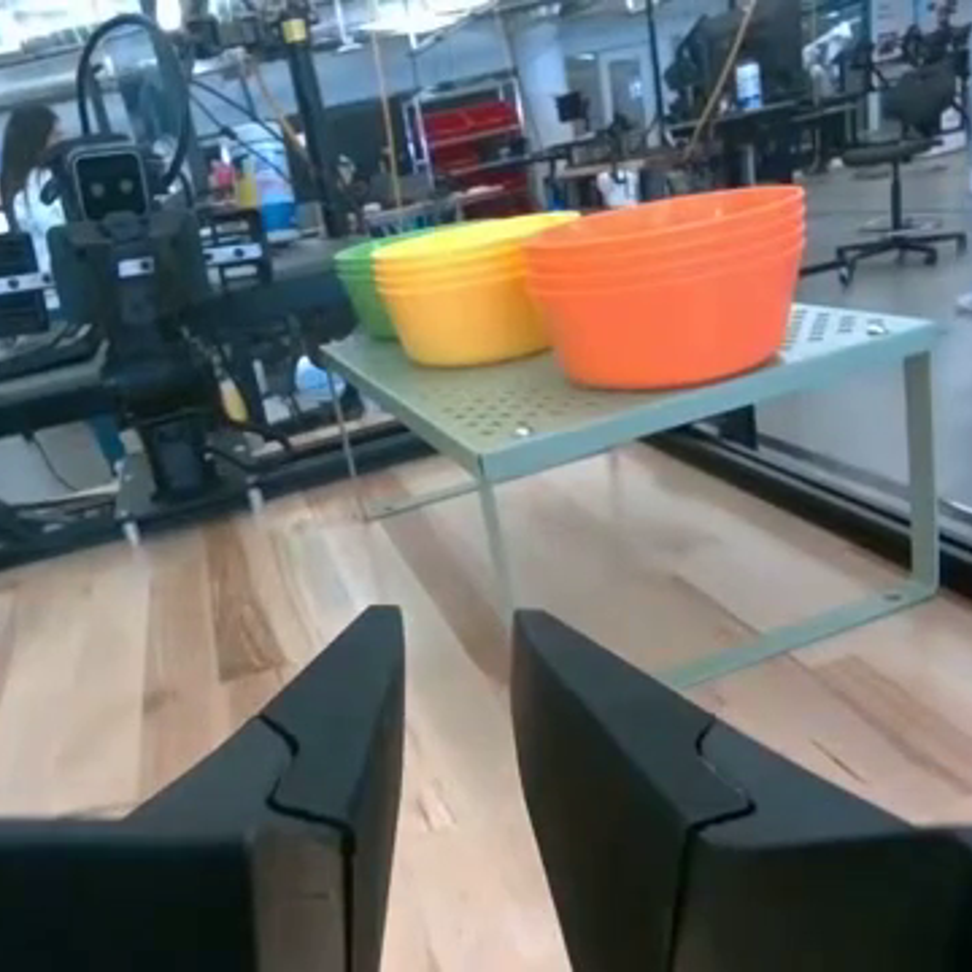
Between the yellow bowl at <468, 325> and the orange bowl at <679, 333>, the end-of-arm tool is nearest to the orange bowl.
